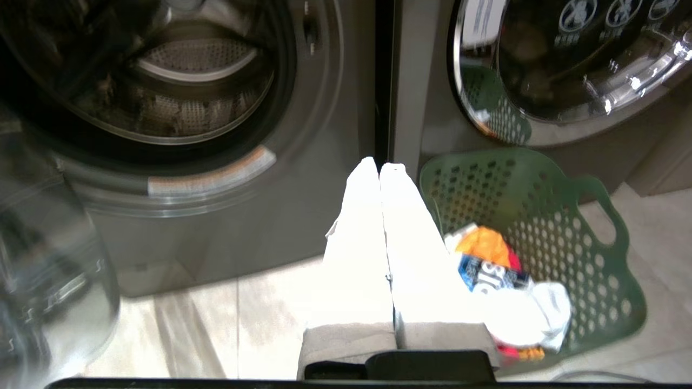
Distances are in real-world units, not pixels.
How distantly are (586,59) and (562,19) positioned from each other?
108 mm

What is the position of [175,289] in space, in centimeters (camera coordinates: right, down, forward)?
(-41.7, 23.1, 86.3)

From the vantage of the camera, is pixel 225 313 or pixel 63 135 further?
pixel 225 313

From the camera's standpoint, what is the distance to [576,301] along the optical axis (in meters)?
0.637

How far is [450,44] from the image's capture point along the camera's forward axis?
0.518m

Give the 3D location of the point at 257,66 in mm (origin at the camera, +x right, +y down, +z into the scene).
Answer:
(-254, -378, 1022)

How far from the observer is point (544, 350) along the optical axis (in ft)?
2.117

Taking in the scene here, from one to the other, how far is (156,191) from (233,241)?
7.61 inches

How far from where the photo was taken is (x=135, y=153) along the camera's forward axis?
0.633 meters

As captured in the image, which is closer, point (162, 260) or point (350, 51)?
point (350, 51)

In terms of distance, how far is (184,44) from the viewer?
3.227 ft

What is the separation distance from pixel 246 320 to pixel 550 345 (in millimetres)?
641

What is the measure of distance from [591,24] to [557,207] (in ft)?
1.056

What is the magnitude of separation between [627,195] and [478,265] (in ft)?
1.937

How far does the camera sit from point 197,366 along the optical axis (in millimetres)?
768

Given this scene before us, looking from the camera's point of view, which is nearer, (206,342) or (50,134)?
(50,134)

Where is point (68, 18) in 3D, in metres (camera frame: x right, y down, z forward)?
(-0.658, -0.425, 0.835)

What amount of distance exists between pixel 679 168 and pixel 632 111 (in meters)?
0.365

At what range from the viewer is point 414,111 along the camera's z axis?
62.5 centimetres

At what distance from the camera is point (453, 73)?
1.825ft

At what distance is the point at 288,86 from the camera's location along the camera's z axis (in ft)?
1.891
